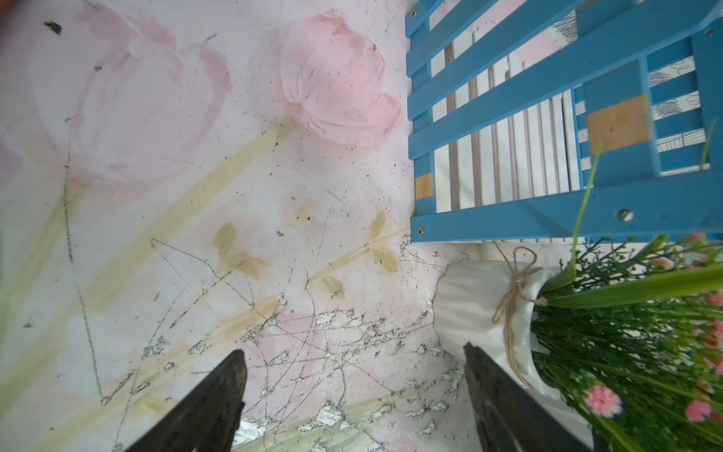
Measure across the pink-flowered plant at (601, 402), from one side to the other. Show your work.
Actual size ≈ 1.1 cm
Opposite edges: (591, 410), (615, 393)
Size in pixels = √((615 - 591)² + (410 - 393)²) = 29 px
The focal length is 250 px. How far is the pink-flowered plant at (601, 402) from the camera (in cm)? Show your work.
Distance = focal length × actual size / size in pixels = 250 × 1.1 / 29 = 9.5 cm
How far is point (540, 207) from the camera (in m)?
0.14
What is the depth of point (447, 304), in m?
0.21
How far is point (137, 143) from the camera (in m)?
0.14
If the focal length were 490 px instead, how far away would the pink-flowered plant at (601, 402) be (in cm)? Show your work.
Distance = focal length × actual size / size in pixels = 490 × 1.1 / 29 = 18.6 cm
